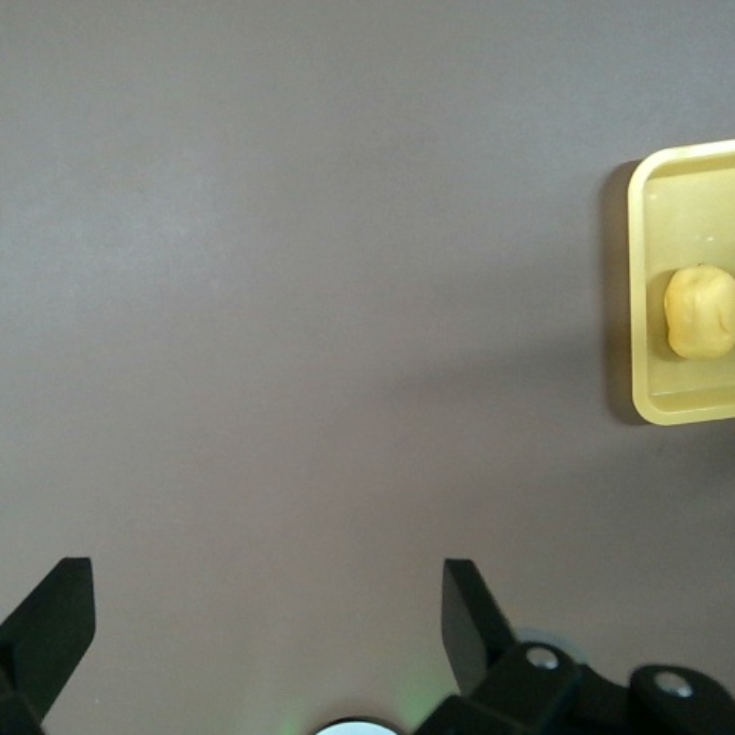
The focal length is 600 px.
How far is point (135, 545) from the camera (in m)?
0.649
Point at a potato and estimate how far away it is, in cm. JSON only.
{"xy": [703, 313], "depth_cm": 54.4}
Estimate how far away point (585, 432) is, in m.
0.610
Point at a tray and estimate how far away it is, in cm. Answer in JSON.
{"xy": [715, 403], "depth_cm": 59.3}
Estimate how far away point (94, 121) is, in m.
0.563
